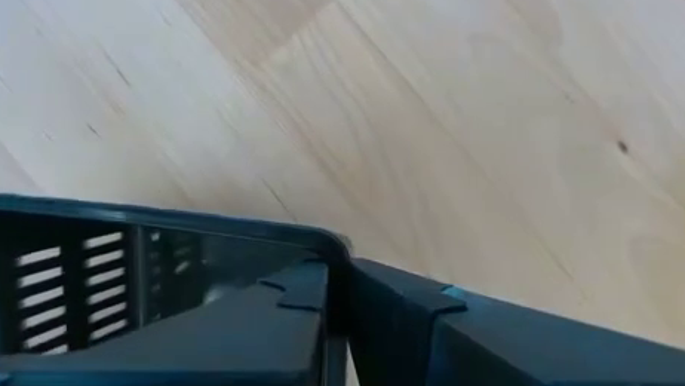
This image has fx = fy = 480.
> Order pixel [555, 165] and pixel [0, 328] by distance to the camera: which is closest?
Pixel [0, 328] is closer to the camera.
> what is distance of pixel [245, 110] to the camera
Roughly 19.7 centimetres.
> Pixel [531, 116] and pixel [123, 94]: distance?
Looks like 16.7 centimetres.
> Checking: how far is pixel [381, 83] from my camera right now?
Close to 19.6 centimetres.
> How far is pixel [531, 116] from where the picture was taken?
Approximately 19.8 centimetres.
